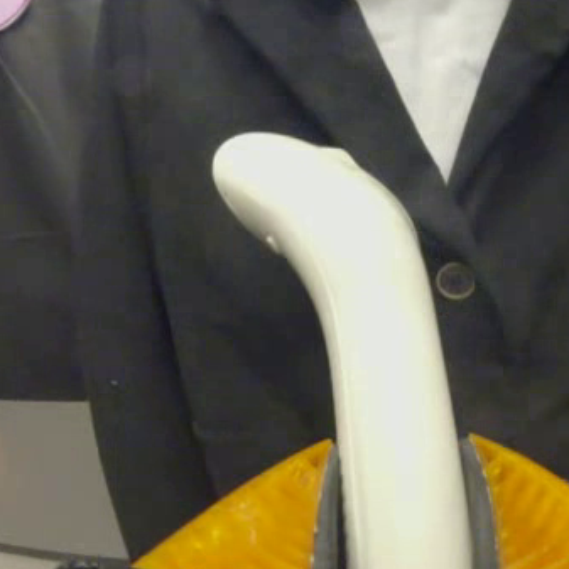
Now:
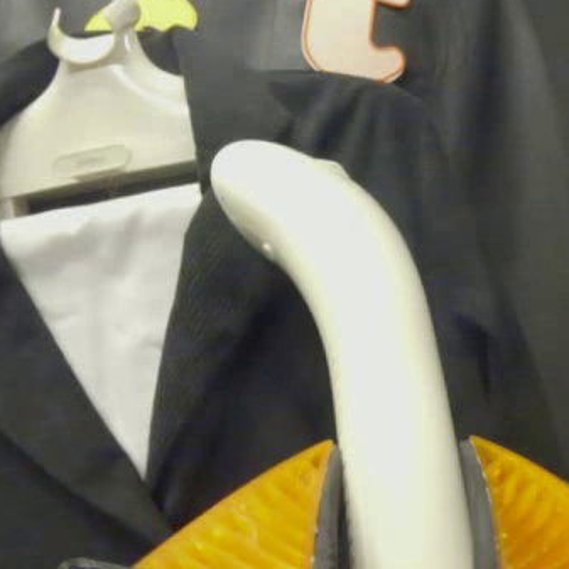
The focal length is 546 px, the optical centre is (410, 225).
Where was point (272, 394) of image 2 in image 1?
[559, 117]
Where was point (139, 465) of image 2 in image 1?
[443, 164]
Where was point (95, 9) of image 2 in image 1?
out of view
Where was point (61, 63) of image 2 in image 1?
out of view
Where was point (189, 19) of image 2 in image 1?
out of view
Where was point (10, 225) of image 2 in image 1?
out of view
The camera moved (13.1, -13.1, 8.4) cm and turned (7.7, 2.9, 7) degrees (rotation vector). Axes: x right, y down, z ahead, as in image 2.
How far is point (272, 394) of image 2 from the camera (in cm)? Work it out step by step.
Match in image 1: (559, 117)
Lens distortion: too large to triangulate
Depth ≈ 23.9 cm
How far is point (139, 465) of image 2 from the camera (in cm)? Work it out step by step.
Match in image 1: (443, 164)
Lens distortion: too large to triangulate
Depth ≈ 21.3 cm
